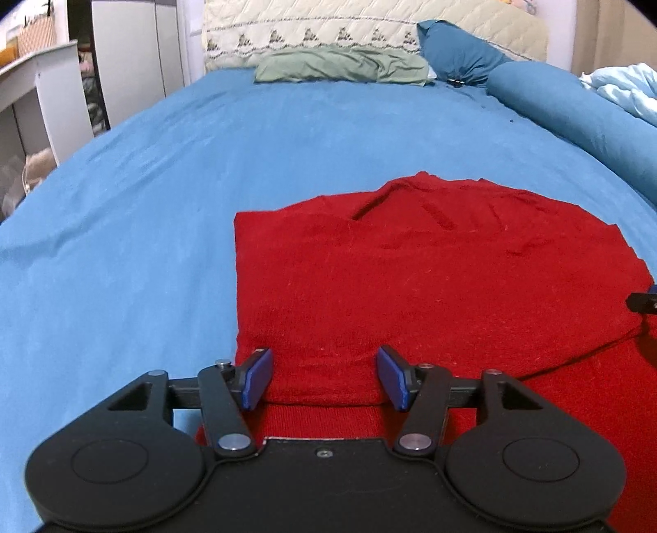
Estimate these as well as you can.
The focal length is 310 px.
relative depth the spot at (102, 187) wrt the red knitted garment located at (431, 282) ... 11.5 cm
depth to the green cloth located at (340, 69) ... 83.6 cm
depth of the blue bed sheet located at (143, 213) ... 25.0 cm
the spot at (306, 370) depth ... 13.8 cm
spatial distance the green cloth located at (340, 69) to the red knitted garment located at (431, 282) ... 97.6 cm
lens-to-spot at (213, 37) distance ... 101.1 cm
range the quilted headboard located at (311, 29) to the blue bed sheet located at (143, 213) ... 132.7 cm
real distance the spot at (478, 59) to the spot at (391, 186) ... 124.5 cm
